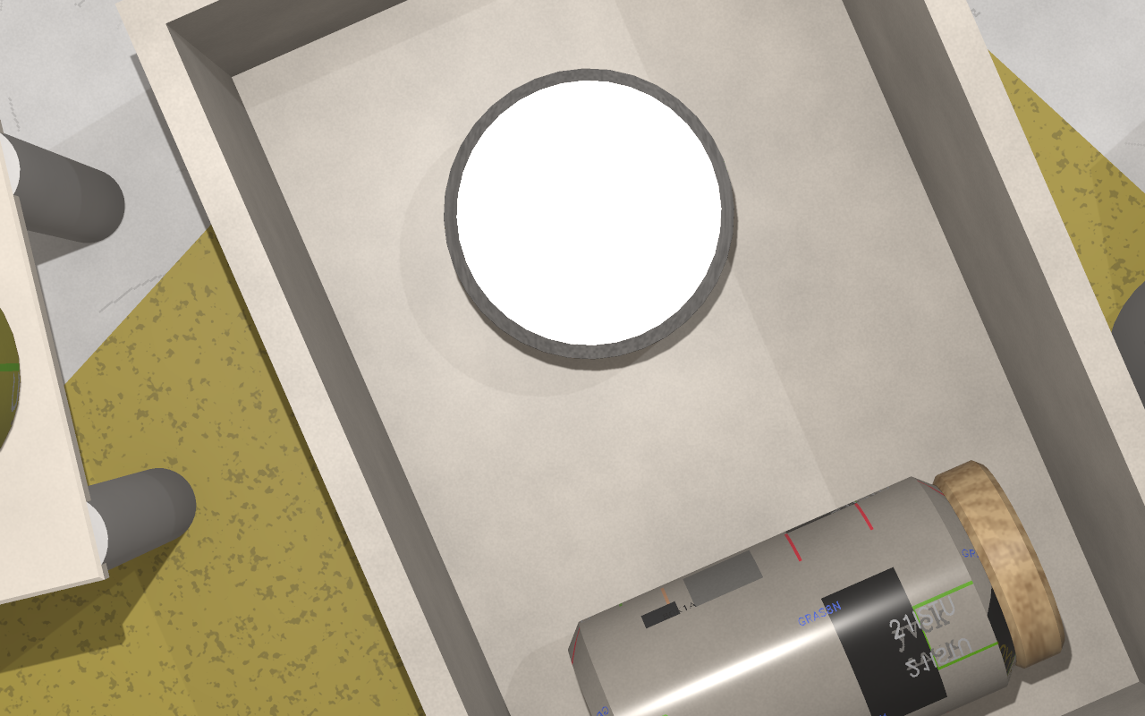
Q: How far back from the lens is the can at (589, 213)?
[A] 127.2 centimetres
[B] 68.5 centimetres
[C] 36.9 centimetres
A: B
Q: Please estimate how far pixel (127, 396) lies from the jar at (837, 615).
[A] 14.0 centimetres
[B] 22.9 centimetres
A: B
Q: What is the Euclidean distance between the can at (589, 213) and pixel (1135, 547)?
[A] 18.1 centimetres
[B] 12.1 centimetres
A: A
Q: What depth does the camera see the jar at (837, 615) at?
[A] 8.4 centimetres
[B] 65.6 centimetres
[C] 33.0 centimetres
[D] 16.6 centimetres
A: B
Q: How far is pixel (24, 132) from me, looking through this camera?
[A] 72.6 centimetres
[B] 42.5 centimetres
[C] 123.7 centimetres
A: A
